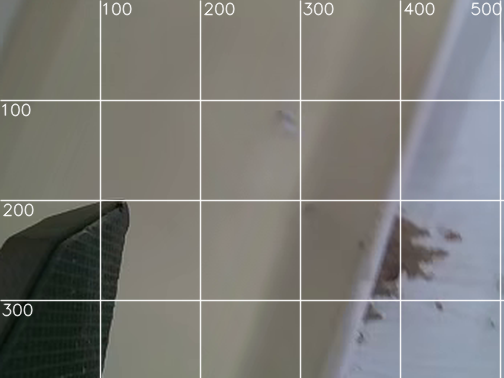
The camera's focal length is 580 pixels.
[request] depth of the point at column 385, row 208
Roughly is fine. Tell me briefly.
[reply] I'd estimate 6 in.
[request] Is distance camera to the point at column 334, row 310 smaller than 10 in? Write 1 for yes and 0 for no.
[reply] 1
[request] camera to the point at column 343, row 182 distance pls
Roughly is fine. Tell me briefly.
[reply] It's 6 in away.
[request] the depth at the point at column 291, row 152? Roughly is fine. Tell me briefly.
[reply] Looks like 6 in.
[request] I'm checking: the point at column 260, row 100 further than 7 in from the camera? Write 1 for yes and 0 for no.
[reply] 0
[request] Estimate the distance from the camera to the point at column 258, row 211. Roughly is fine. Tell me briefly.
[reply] About 6 in.
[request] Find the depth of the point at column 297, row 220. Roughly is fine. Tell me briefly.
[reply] 6 in from the camera.
